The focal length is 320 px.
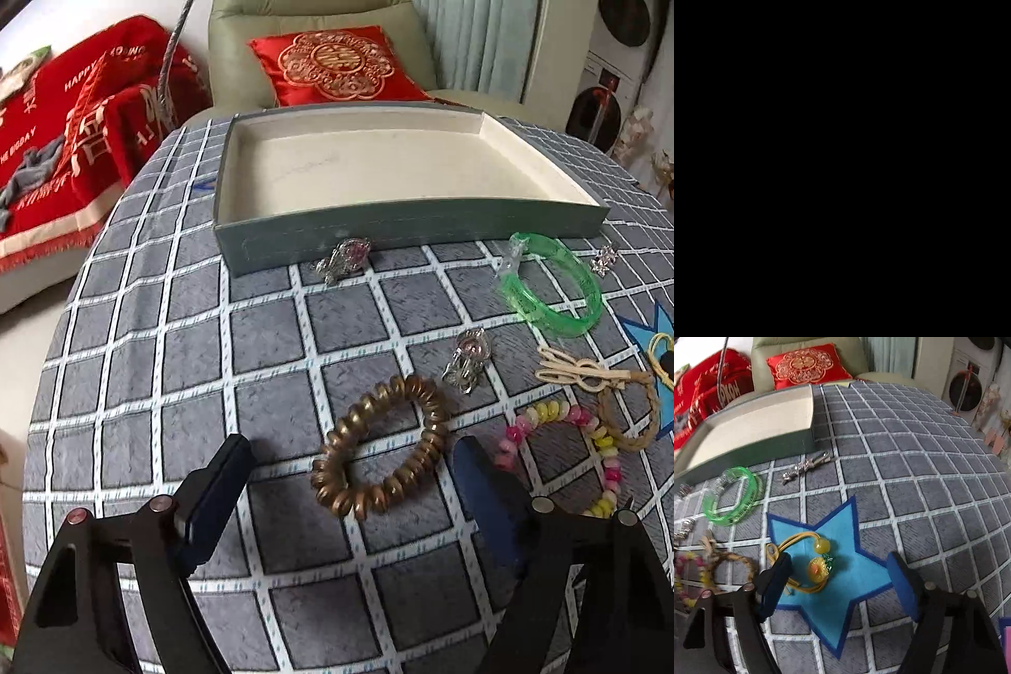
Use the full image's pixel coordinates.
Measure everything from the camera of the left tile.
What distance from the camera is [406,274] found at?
0.555 feet

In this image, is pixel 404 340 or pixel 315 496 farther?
pixel 404 340

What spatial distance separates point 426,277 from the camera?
168mm

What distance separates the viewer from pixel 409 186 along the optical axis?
21.7 cm

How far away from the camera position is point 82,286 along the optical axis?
0.177 metres

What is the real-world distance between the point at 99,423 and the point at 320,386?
0.117 m

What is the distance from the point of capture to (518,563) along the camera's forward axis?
1.99 inches

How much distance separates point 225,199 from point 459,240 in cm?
14.8

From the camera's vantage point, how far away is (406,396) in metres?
0.116

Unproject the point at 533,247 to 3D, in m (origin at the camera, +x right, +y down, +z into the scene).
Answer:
(0.130, -0.062, 0.180)

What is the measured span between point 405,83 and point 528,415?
0.918 meters

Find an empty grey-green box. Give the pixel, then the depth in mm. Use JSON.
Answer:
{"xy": [400, 227], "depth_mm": 167}

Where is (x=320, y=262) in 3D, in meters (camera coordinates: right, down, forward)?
(-0.008, -0.039, 0.163)

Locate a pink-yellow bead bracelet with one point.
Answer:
(571, 451)

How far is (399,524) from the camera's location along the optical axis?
0.101 m

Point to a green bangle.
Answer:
[550, 286]

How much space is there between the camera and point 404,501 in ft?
0.348

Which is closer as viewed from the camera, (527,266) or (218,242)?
(218,242)

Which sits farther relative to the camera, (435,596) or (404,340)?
(404,340)

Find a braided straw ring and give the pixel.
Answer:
(627, 414)

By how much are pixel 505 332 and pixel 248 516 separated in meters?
0.145

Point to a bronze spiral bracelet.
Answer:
(382, 449)
